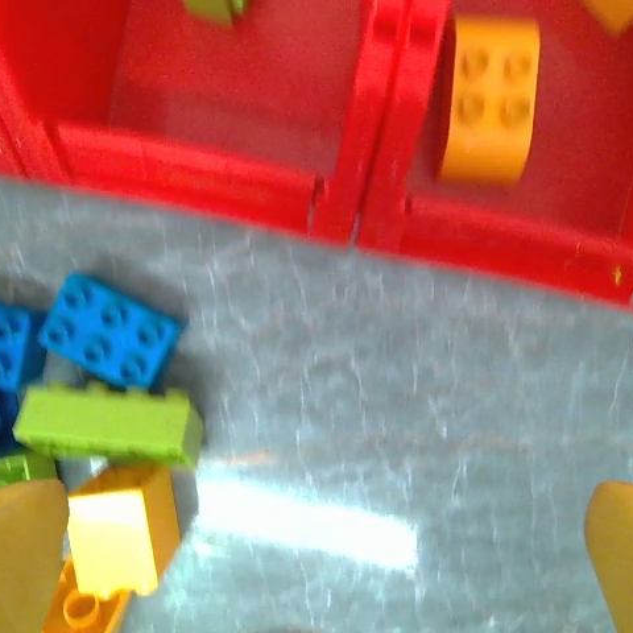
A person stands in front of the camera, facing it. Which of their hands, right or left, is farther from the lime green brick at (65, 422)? left
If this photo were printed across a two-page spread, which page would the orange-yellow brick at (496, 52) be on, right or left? right
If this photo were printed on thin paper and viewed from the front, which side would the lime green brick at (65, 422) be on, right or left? left
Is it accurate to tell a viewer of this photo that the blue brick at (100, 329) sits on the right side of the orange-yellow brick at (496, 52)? no
